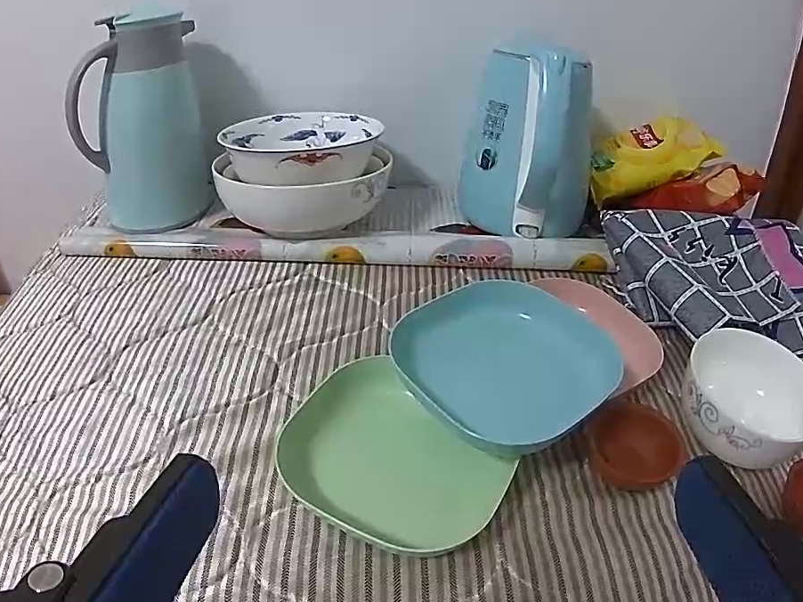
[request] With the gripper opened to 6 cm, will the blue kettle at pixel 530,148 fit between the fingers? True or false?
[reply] False.
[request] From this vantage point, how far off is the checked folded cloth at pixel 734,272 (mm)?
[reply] Roughly 510 mm.
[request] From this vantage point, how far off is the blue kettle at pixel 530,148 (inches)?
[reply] 19.6 in from the camera.
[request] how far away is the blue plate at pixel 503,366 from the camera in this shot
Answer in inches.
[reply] I'd estimate 14.9 in.
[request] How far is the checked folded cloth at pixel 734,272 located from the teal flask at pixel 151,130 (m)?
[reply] I'd say 0.622 m.
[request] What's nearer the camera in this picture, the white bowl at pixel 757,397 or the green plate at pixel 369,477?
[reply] That's the green plate.
